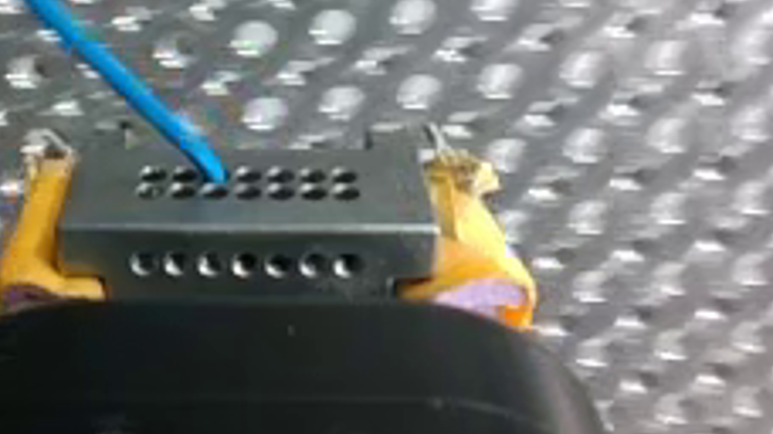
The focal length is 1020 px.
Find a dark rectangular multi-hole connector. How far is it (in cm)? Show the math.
Position in the image: (313, 228)
Edge pixels: (58, 228), (431, 215)
Size in the image = sqrt((431 - 58)^2 + (228 - 215)^2) = 373 px
Physical size ≈ 4.3 cm
Depth = focal length * physical size / size in the image = 1020 * 4.3 / 373 = 11.8 cm
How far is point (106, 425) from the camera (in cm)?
7.6
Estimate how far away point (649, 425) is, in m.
0.29
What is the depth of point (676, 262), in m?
0.27
